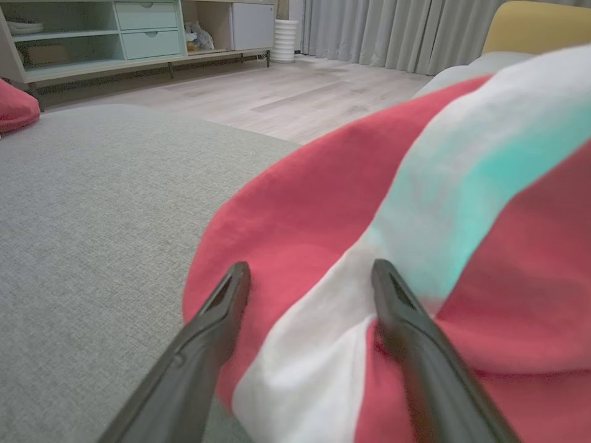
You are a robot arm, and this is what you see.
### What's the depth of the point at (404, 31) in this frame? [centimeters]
It's roughly 310.8 cm from the lens.

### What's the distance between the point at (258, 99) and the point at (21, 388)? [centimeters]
It's about 204.0 cm.

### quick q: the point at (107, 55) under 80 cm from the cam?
no

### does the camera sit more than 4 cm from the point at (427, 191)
yes

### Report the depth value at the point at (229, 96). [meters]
Somewhere near 1.984 m.

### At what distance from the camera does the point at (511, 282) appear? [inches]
Depth: 3.0 in.

